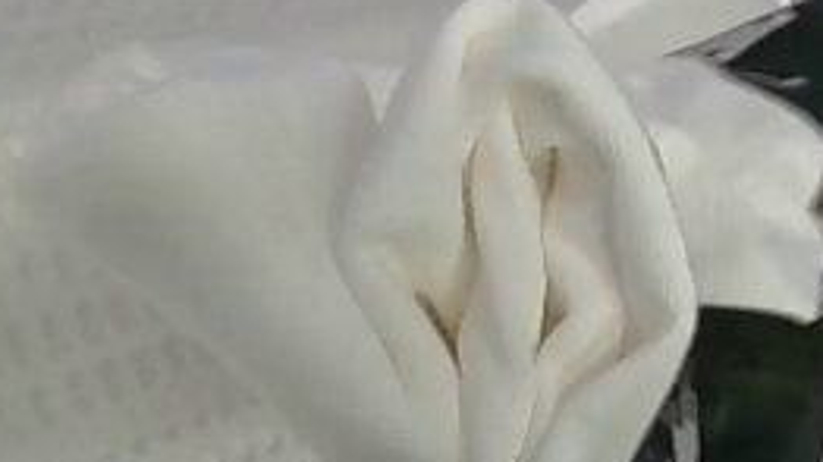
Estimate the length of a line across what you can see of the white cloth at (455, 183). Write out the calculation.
Actual size ≈ 5.3 cm
Edges: (271, 402), (581, 35)
Size in the image = √((581 − 271)² + (402 − 35)²) = 480 px
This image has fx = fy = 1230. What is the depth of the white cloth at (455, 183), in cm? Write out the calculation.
Depth = focal length × actual size ÷ size in the image = 1230 × 5.3 ÷ 480 = 13.6 cm
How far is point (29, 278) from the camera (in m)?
0.314
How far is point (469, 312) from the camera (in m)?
0.137
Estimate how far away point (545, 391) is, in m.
0.136
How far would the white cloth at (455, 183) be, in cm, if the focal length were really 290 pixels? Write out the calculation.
Depth = focal length × actual size ÷ size in the image = 290 × 5.3 ÷ 480 = 3.2 cm
